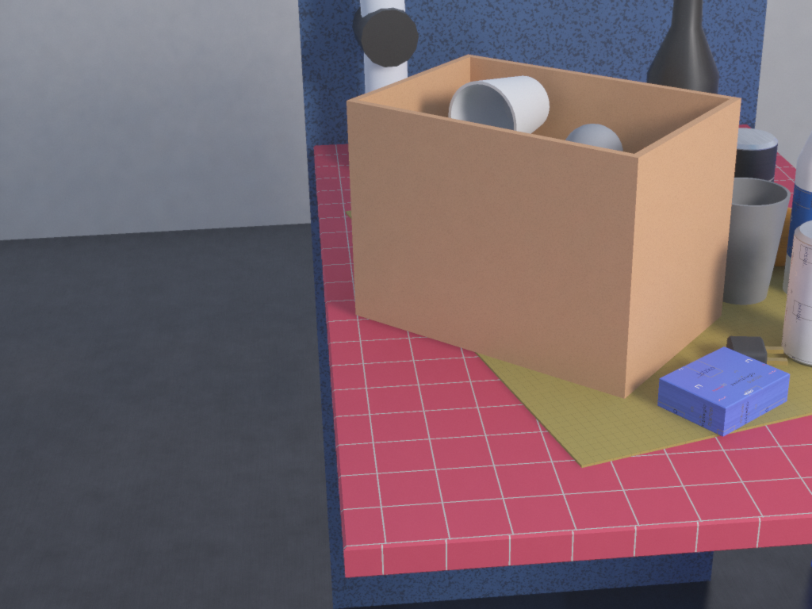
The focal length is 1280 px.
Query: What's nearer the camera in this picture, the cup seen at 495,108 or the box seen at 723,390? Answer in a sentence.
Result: Weighing the cup seen at 495,108 against the box seen at 723,390 for camera distance, the nearer is the box.
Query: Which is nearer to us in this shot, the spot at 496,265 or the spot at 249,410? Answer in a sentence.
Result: For the spot at 496,265 versus the spot at 249,410, closer to the camera is the spot at 496,265.
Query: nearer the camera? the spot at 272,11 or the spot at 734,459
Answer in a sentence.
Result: In the depth comparison of the spot at 272,11 and the spot at 734,459, the closer one is the spot at 734,459.
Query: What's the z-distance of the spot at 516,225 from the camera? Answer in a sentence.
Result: The depth of the spot at 516,225 is 112.0 cm.
